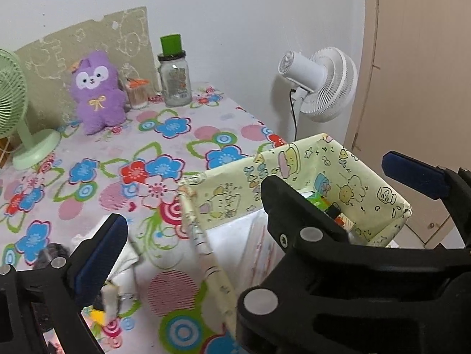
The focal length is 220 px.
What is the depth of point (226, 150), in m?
0.41
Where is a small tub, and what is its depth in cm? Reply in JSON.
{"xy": [137, 94], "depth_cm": 56.8}
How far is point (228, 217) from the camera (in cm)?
25.9
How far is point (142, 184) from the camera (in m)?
0.35
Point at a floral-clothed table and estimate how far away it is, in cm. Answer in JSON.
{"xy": [177, 132], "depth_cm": 47.3}
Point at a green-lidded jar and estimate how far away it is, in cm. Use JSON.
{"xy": [175, 78], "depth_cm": 52.6}
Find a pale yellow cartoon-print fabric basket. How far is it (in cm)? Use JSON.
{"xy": [289, 165], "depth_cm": 25.2}
